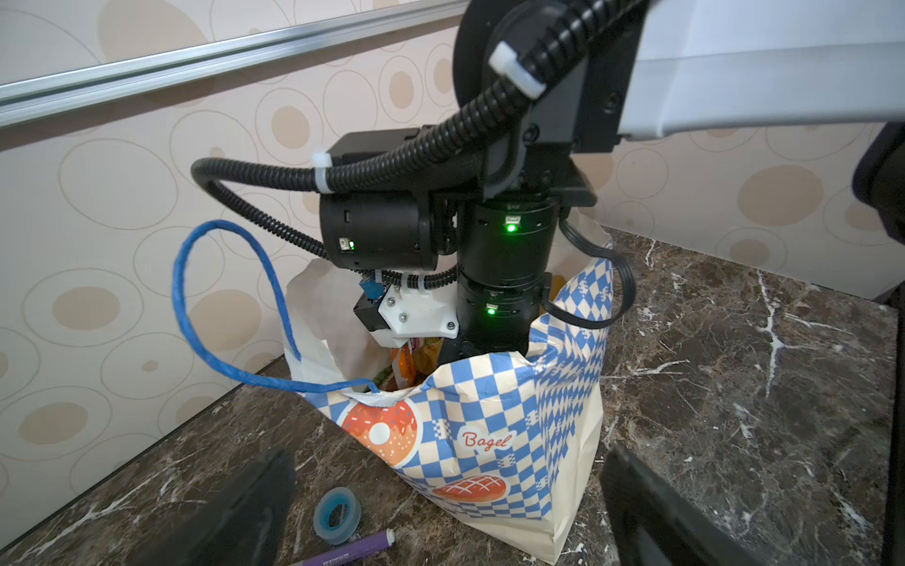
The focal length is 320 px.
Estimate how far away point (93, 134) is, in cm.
36.2
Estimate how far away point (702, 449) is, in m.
0.37
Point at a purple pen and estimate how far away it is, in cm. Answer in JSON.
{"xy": [375, 543], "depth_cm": 33.8}
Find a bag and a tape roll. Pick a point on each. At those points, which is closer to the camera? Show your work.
Bag: at (488, 437), depth ≈ 19.0 cm
Tape roll: at (337, 511), depth ≈ 37.8 cm
Compare the depths: 19.0 < 37.8
Closer: bag
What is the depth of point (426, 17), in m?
0.56
